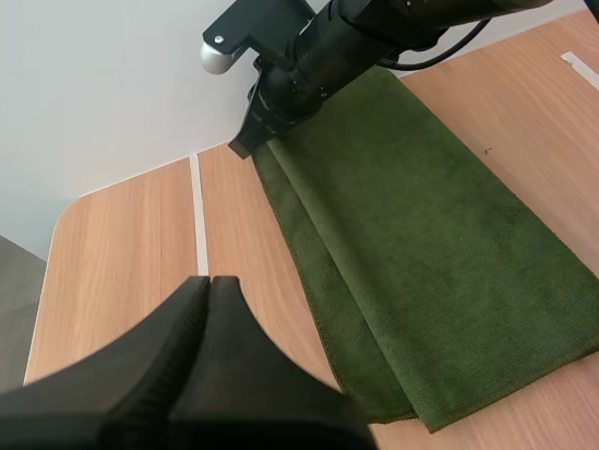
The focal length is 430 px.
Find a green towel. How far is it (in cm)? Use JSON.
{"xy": [447, 298], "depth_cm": 35.4}
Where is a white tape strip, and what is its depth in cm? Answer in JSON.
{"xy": [200, 226], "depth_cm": 49.4}
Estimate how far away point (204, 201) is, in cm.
51.4
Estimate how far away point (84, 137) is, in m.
0.52
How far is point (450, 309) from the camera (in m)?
0.35
